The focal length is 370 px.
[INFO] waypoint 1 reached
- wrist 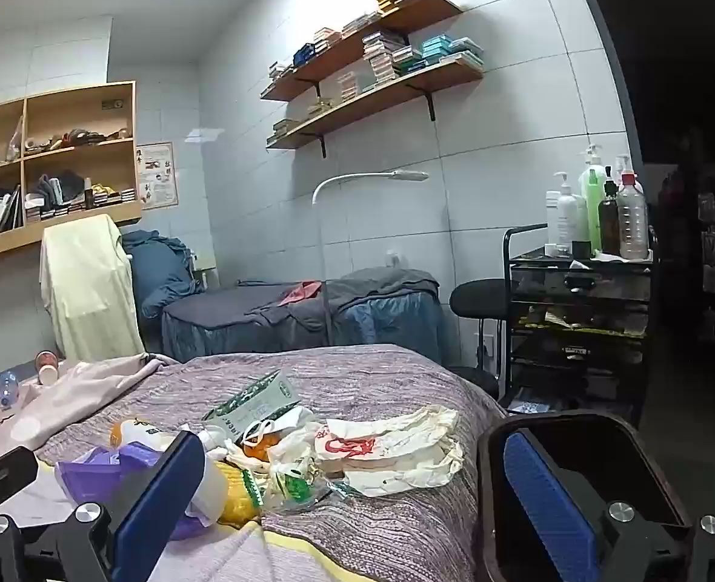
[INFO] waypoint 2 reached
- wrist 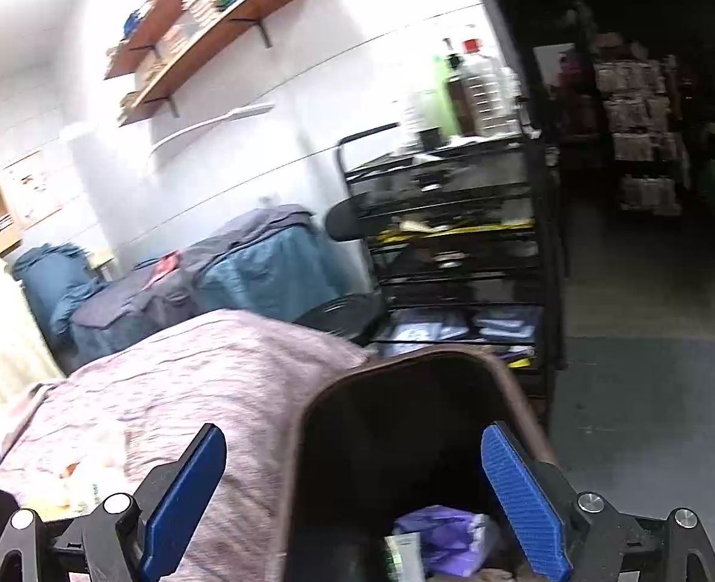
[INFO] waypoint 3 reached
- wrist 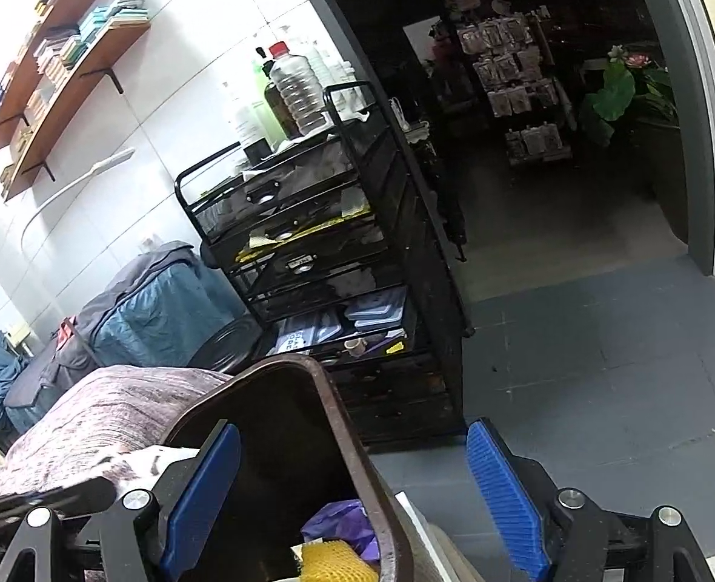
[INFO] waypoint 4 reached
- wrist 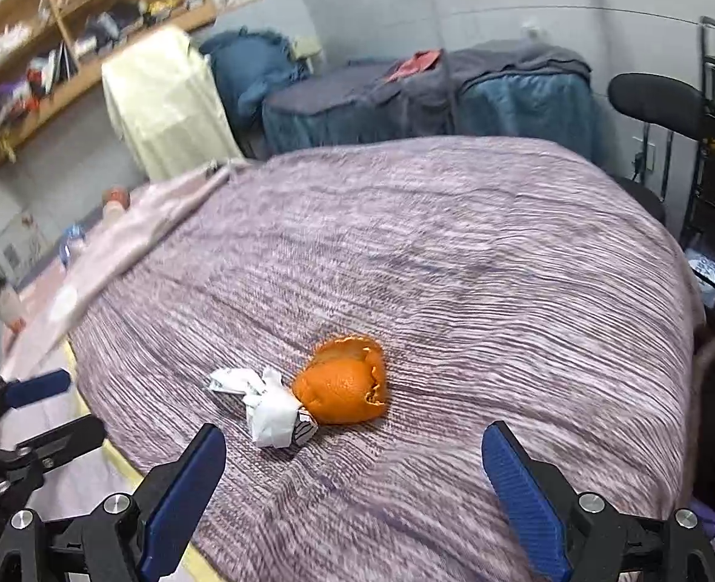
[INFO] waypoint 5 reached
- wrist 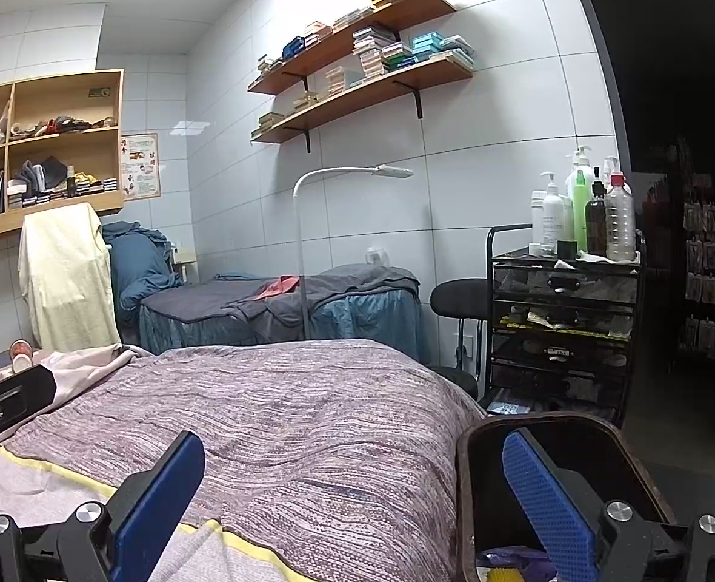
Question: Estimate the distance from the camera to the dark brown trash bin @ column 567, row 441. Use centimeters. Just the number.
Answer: 40

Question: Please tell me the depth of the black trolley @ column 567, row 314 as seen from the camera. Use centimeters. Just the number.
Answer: 68

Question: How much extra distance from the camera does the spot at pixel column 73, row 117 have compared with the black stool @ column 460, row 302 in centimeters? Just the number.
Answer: 45

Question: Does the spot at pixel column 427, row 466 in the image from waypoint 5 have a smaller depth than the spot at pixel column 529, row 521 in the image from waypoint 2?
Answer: No.

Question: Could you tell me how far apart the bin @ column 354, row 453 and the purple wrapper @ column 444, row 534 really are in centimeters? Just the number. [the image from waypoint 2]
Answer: 17

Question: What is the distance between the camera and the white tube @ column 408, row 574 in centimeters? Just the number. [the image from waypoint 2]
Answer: 34

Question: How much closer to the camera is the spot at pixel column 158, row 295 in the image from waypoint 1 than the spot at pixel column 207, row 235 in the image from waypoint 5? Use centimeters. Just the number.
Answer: 65

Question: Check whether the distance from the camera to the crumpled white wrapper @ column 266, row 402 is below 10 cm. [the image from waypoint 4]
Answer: No.

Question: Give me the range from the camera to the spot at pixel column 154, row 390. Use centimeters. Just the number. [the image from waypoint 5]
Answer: 54

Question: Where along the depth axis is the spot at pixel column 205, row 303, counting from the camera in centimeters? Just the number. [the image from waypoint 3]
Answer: 117

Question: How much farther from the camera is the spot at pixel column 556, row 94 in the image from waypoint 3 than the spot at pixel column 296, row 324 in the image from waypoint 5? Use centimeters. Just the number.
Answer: 100

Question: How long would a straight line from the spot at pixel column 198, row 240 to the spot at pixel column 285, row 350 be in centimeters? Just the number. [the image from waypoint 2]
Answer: 170

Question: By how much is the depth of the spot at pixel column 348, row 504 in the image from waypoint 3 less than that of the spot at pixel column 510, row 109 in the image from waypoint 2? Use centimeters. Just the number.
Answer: 12

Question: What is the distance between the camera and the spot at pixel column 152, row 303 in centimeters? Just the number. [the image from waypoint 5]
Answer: 191

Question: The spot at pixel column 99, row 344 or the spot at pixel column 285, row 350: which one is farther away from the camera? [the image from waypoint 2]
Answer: spot at pixel column 99, row 344

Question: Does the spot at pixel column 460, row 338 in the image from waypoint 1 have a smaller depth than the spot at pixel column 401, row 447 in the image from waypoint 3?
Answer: No.

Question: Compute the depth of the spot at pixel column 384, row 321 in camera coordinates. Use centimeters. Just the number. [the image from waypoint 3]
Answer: 69

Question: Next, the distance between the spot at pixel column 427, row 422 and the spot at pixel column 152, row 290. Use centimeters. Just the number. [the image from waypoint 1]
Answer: 237

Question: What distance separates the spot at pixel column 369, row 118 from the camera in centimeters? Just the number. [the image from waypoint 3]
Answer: 65

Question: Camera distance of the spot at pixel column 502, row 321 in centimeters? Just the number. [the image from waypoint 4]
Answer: 19

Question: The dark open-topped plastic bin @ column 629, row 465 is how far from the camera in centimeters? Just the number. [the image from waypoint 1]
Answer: 32

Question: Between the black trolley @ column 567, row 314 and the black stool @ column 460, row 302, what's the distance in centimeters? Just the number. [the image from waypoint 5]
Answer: 49

